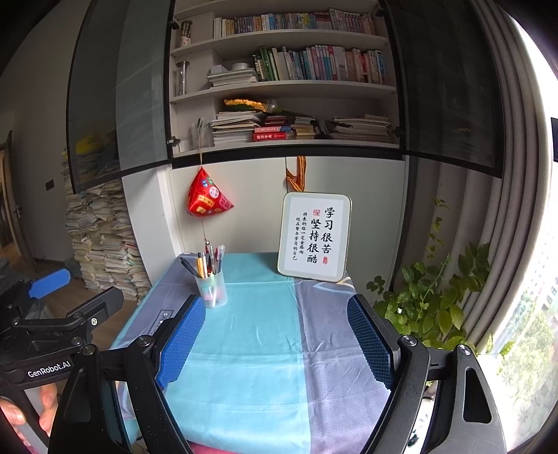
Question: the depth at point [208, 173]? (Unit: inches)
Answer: about 33.4 in

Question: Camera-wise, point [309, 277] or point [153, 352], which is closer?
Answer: point [153, 352]

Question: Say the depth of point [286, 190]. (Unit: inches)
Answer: about 34.2 in

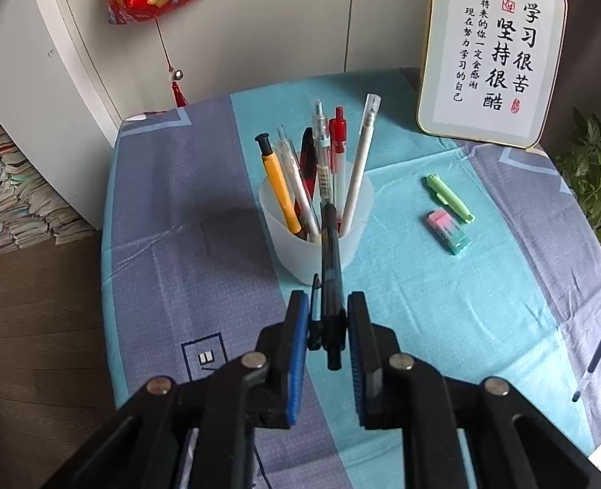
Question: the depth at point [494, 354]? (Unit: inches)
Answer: about 9.3 in

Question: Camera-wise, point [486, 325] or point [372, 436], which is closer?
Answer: point [372, 436]

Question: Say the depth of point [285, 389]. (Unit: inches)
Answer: about 3.0 in

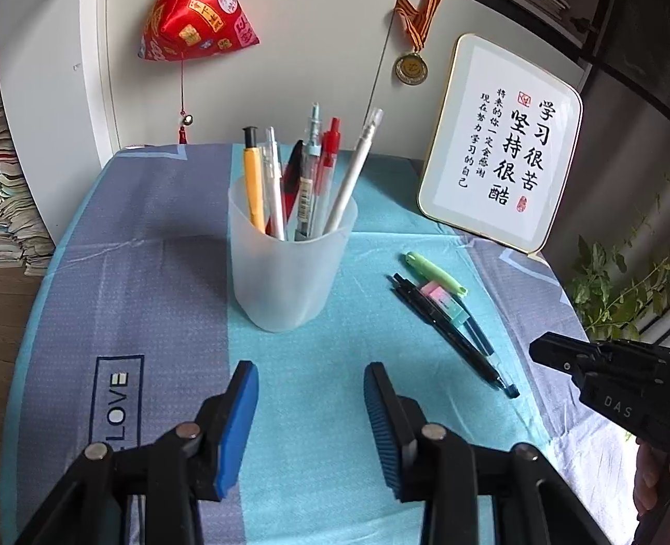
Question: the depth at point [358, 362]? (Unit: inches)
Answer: about 8.9 in

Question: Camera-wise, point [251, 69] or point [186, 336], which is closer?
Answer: point [186, 336]

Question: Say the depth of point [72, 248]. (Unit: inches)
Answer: about 9.0 in

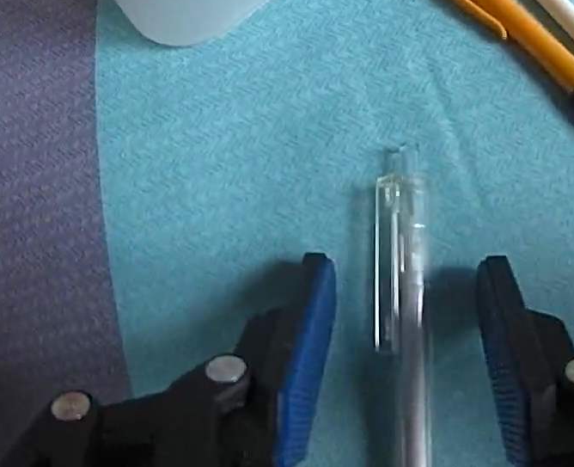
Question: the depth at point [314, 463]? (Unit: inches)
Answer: about 4.9 in

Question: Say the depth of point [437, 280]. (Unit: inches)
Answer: about 5.0 in

